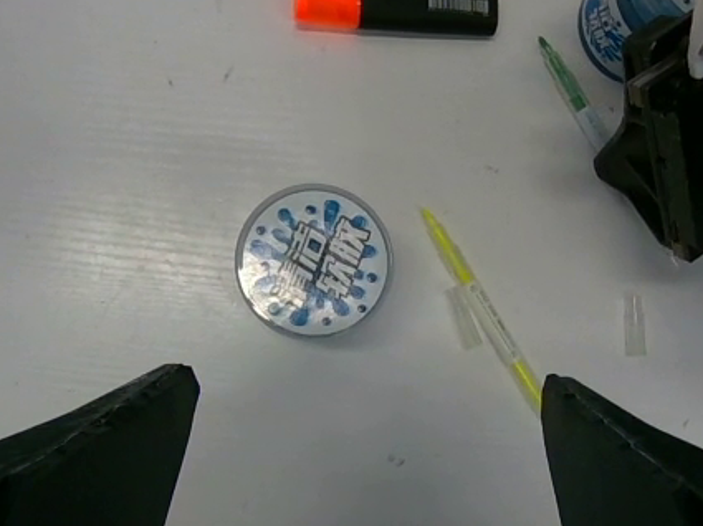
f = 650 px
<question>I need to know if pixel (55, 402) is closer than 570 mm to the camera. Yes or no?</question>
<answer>yes</answer>
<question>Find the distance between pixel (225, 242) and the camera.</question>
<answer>32.6 cm from the camera.</answer>
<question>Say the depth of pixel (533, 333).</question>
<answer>It's roughly 33.8 cm from the lens.</answer>
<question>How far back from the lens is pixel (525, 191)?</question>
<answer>Around 34.5 cm.</answer>
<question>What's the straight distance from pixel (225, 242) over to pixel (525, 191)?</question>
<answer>15.8 cm or so.</answer>
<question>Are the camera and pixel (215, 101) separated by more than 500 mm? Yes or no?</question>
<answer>no</answer>
